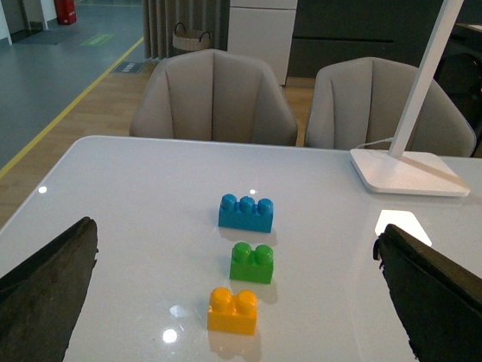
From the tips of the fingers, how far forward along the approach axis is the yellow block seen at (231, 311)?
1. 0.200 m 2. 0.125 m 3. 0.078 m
1
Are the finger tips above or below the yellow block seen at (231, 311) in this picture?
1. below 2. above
2
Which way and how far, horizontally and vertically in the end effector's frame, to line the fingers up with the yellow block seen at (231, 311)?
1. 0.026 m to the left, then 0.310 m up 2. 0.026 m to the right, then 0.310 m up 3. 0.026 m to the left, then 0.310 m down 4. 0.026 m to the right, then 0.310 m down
4
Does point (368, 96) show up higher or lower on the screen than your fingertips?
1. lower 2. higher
2
